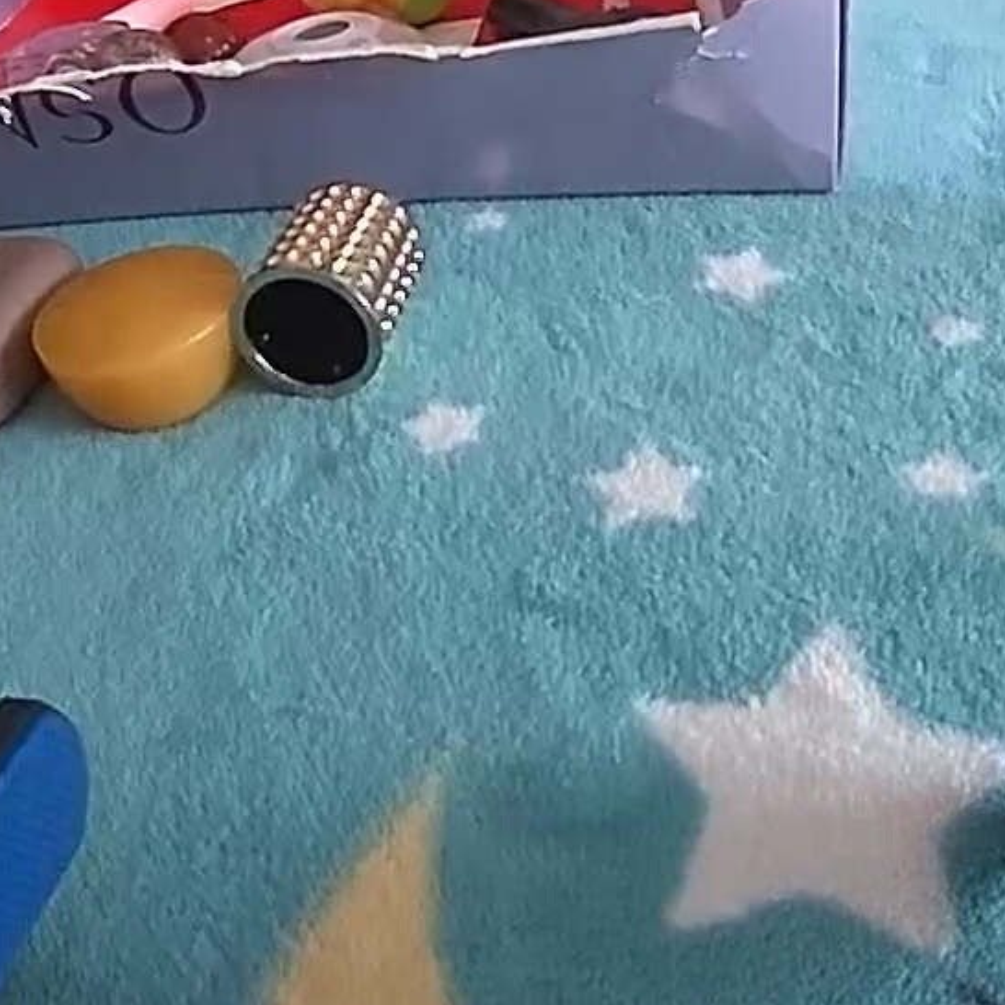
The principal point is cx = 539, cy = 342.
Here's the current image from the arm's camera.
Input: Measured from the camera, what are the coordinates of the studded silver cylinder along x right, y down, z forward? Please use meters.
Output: (-0.032, -0.016, 0.168)
